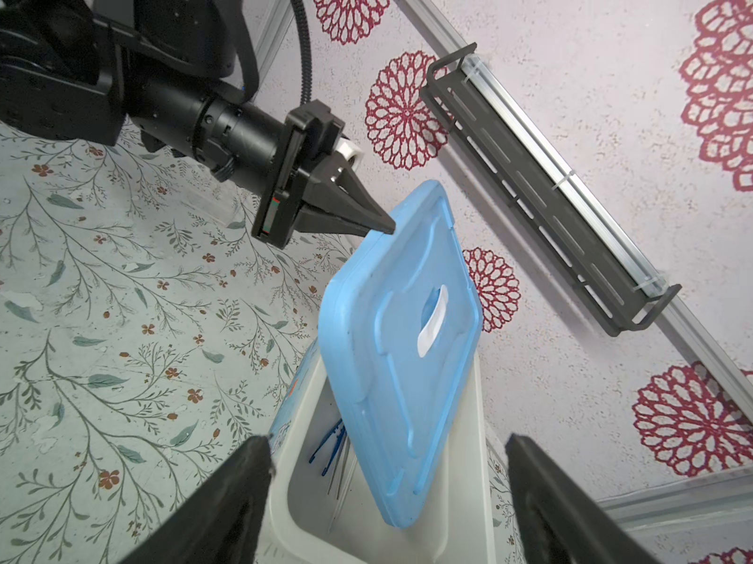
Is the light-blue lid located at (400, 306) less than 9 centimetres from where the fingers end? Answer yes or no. no
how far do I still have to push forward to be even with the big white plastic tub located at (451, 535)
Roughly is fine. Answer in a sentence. Depth-wise, along the approach, the big white plastic tub located at (451, 535) lies in front of the fingers by 12 centimetres.
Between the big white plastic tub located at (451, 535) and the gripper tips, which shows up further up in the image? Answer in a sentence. In the image, the gripper tips appear further up.
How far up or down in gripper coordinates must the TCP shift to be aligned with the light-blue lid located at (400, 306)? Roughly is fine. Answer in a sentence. For the arm to point straight at the light-blue lid located at (400, 306), its up/down shift in the gripper frame is 6 centimetres down.
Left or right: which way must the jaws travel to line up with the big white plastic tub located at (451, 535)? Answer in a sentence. With respect to the fingers, the big white plastic tub located at (451, 535) is located on the right.
